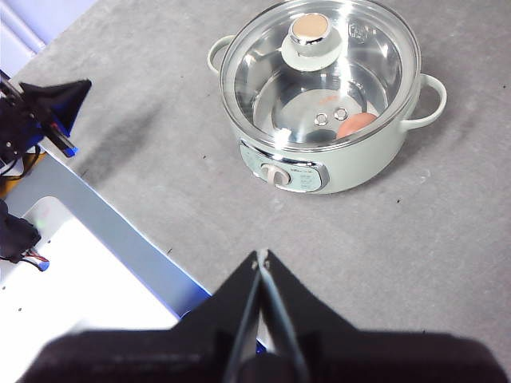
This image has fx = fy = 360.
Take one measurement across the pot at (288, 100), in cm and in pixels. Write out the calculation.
Real span ~ 23.4 cm
Opposite edges: (238, 140), (415, 38)
Span in pixels = sqrt((415 - 238)**2 + (140 - 38)**2) = 204 px
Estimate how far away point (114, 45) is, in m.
0.721
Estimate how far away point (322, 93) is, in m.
0.548
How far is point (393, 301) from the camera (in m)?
0.440
